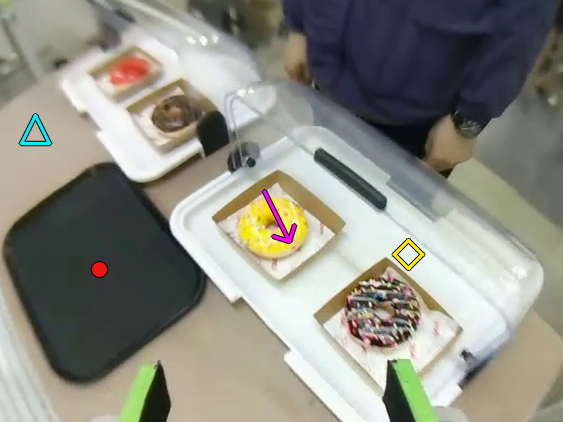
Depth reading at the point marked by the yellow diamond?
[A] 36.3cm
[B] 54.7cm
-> B
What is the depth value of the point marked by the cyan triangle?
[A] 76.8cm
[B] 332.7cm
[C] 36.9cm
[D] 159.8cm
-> A
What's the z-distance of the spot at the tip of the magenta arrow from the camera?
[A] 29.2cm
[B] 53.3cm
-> B
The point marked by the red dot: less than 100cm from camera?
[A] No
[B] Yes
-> B
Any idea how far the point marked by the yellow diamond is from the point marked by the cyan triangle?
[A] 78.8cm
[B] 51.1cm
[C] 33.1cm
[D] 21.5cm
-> A
